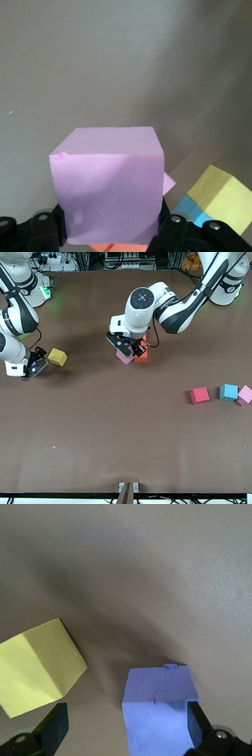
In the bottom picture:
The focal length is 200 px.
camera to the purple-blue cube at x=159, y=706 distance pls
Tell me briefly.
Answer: I'd say 150 millimeters.
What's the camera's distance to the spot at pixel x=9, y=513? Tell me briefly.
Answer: It's roughly 195 millimeters from the lens.
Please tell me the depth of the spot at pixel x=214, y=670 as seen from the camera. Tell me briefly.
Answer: It's 200 millimeters away.
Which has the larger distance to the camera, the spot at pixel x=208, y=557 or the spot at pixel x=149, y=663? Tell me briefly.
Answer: Farther: the spot at pixel x=149, y=663
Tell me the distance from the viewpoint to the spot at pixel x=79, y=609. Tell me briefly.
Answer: Its depth is about 209 millimeters.
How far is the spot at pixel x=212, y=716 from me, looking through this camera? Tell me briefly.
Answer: It's 214 millimeters away.
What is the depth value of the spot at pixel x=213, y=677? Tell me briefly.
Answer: Somewhere near 202 millimeters.
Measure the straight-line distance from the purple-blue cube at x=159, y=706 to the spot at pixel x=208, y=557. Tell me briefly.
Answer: My estimate is 132 millimeters.
